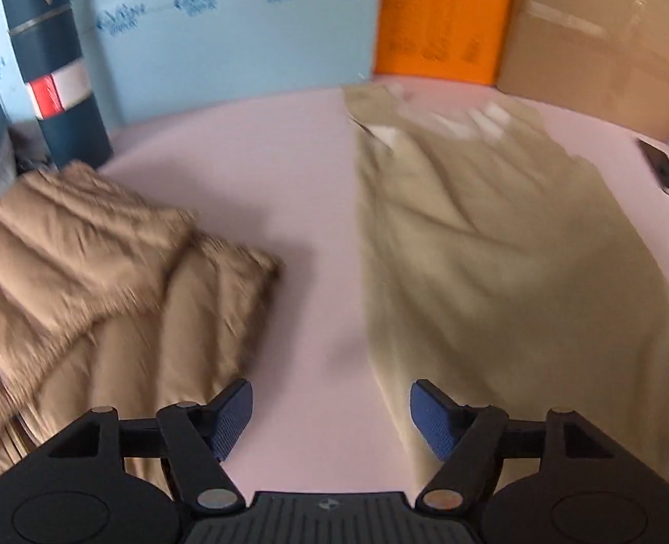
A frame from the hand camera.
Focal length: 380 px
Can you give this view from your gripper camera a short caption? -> An open gripper over a pink table with a quilted tan garment and a spread-out khaki cloth.
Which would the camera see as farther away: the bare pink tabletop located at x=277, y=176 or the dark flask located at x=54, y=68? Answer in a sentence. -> Comparing the bare pink tabletop located at x=277, y=176 with the dark flask located at x=54, y=68, the object at greater depth is the bare pink tabletop.
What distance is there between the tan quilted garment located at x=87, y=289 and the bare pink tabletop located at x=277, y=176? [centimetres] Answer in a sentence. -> The actual distance between the tan quilted garment located at x=87, y=289 and the bare pink tabletop located at x=277, y=176 is close to 21.5 cm.
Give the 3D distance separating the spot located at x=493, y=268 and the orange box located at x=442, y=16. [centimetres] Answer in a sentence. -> A straight line from the spot located at x=493, y=268 to the orange box located at x=442, y=16 would be 35.1 cm long.
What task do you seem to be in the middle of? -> I seem to be handling or folding clothing on a table.
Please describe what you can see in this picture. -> A puffy brown quilted garment and a flat khaki cloth lie on a pink surface in front of my open gripper, with a dark cylinder and light blue, orange and cardboard boxes behind them.
